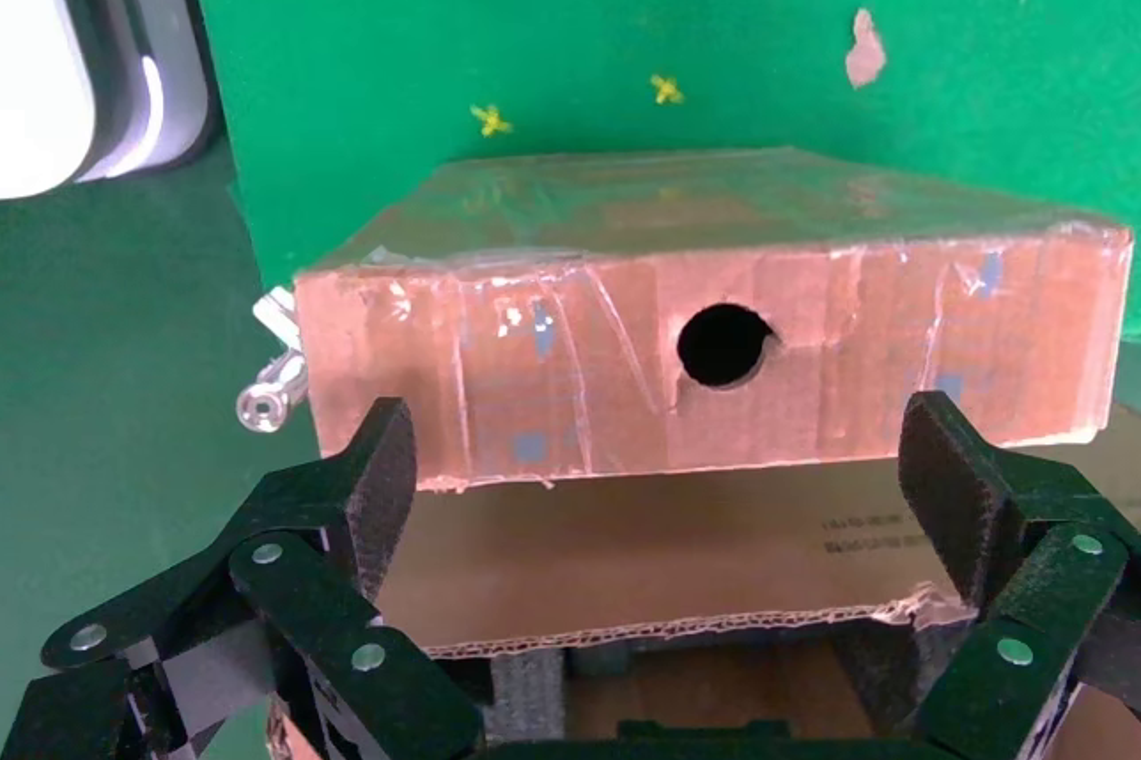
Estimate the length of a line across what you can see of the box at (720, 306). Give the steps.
Actual span: about 16.4 cm
Endpoints: (303, 337), (1125, 276)
Apparent span = sqrt((1125 - 303)^2 + (337 - 276)^2) = 824 px
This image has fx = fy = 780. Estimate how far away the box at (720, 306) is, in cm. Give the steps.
Depth = focal length * actual span / apparent span = 780 * 16.4 / 824 = 15.5 cm
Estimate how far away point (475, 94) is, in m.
0.348
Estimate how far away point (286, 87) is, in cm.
34.7
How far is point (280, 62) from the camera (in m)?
0.343
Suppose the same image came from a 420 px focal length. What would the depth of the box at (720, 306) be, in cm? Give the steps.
Depth = focal length * actual span / apparent span = 420 * 16.4 / 824 = 8.4 cm
